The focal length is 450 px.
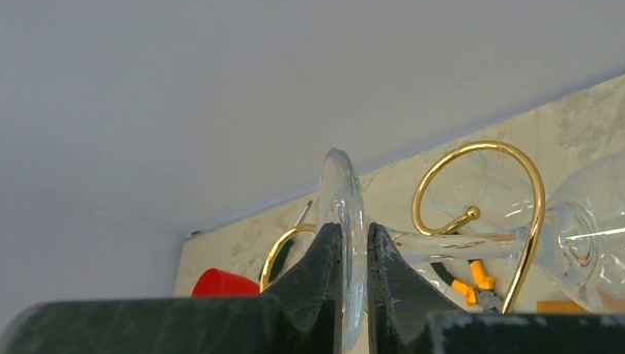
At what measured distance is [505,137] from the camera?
21.46 inches

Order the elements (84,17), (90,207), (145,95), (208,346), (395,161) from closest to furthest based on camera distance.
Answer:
1. (208,346)
2. (84,17)
3. (145,95)
4. (395,161)
5. (90,207)

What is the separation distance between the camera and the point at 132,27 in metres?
0.45

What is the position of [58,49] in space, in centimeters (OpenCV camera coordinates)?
(-25.9, -13.2, 48.4)

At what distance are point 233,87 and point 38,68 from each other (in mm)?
207

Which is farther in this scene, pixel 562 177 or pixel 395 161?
pixel 395 161

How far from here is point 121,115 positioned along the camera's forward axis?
610 mm

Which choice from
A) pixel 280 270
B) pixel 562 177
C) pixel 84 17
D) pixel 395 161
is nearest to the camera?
pixel 84 17

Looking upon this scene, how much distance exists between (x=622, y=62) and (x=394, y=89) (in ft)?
0.83

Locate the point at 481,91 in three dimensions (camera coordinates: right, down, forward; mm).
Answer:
(203, -103, 518)

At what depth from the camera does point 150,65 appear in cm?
50.7

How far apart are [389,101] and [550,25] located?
0.20 meters

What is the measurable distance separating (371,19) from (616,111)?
0.944ft

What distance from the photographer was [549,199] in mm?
480

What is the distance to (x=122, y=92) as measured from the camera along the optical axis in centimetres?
55.9

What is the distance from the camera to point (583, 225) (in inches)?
17.06

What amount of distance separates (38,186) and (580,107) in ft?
2.91

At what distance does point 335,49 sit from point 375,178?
0.28 m

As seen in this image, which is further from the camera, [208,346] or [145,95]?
[145,95]

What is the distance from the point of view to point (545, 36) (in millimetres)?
427

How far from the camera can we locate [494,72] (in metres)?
0.48

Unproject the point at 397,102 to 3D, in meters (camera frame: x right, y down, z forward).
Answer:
(0.107, -0.092, 0.550)

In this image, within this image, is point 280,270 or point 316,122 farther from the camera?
point 280,270
